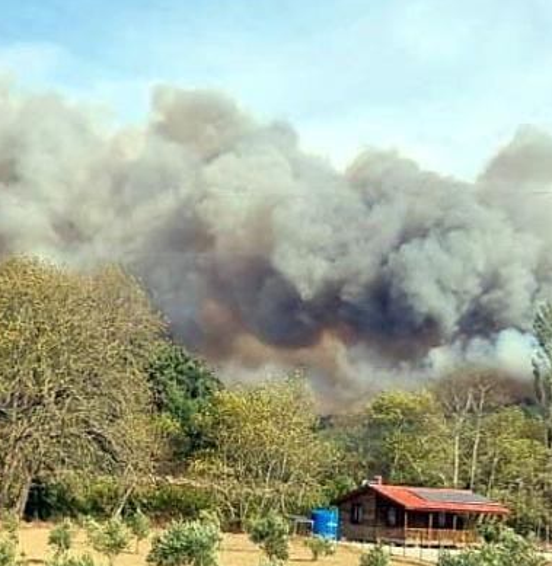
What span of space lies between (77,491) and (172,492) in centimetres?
587

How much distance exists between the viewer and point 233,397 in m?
68.4

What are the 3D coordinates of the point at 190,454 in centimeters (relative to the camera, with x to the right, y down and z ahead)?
(-610, 1219, 7060)

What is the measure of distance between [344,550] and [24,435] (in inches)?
702

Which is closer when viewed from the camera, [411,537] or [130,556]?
[130,556]

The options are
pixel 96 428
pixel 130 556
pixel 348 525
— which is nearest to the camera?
pixel 130 556

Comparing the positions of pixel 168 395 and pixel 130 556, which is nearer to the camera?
pixel 130 556

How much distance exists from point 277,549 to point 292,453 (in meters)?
31.8

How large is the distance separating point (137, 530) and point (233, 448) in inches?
1018

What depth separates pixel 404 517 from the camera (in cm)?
5864

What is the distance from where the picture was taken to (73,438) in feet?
173

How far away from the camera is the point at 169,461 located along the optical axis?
70705 millimetres

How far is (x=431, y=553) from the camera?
50527mm

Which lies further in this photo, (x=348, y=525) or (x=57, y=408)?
(x=348, y=525)

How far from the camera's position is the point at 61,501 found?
56.9 m

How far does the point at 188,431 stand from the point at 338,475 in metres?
12.7

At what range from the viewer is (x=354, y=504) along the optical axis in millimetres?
63227

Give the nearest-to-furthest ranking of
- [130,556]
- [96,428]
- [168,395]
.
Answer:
[130,556] → [96,428] → [168,395]

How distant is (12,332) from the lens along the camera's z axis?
52124 millimetres

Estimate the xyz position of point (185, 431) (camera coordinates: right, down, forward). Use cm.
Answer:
(-661, 1087, 7278)

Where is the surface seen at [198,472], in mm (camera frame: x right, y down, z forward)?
(-5183, 12691, 66770)

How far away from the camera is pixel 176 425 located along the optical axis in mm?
71378

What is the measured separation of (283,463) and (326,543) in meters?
24.2
